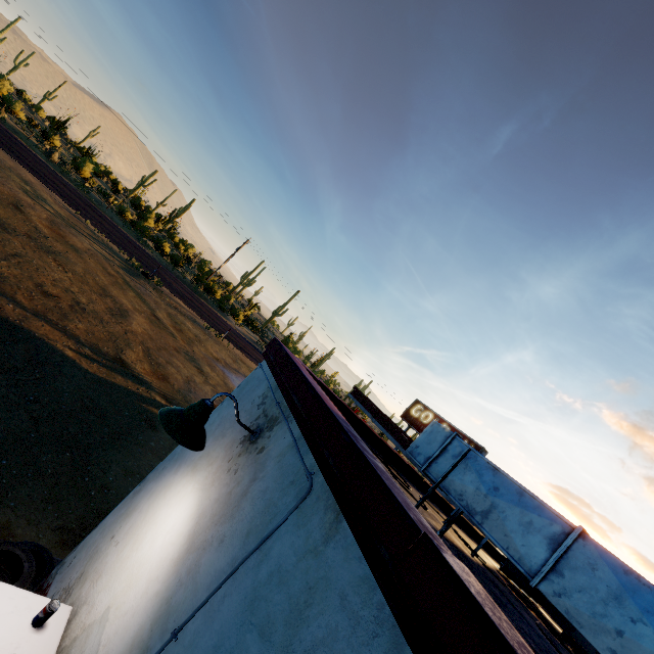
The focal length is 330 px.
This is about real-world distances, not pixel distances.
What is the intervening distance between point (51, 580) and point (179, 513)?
2.18 meters

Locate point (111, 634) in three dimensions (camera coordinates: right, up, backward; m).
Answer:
(-1.45, -2.07, -2.21)

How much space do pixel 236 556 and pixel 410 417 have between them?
18.7 meters

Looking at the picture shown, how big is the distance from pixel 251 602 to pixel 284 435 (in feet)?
3.36

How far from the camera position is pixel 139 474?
7.22 meters

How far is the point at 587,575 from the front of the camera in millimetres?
1675

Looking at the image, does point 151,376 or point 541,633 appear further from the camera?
point 151,376

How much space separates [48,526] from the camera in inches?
191

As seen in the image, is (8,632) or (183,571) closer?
(183,571)

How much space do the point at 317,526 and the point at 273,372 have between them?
180 centimetres

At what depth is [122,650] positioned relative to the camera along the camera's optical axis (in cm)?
203

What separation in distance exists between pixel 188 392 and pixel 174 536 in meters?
11.2

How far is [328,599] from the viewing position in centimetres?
141

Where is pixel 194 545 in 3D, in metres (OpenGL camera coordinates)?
(-0.93, -1.53, -2.29)

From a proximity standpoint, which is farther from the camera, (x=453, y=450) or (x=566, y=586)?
(x=453, y=450)

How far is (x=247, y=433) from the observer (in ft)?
9.57

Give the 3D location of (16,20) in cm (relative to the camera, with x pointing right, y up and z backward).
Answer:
(-5077, 5010, -5353)

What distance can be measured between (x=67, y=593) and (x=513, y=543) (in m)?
3.87

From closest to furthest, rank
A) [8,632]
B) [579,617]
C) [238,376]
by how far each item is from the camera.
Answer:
[579,617] → [8,632] → [238,376]

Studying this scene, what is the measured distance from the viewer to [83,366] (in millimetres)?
8898

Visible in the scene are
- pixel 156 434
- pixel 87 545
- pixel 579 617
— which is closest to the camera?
pixel 579 617

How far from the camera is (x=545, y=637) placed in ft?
9.78

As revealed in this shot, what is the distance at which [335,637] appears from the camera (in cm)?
129
